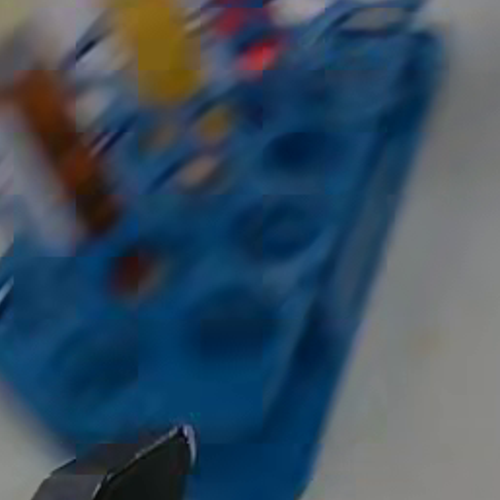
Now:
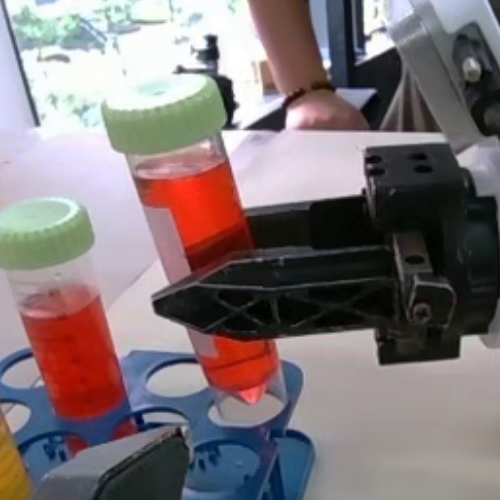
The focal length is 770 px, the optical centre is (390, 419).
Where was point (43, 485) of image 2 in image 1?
on the gripper
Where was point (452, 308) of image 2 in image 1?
out of view
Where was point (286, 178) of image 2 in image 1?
out of view
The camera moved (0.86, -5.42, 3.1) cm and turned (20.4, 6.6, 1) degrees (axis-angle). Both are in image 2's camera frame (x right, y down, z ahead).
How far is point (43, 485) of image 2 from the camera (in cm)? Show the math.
In image 1: it moves with the camera, so can't triangulate
Depth ≈ 7.5 cm
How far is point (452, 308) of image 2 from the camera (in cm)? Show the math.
In image 1: out of view, so can't triangulate
Depth ≈ 23.3 cm
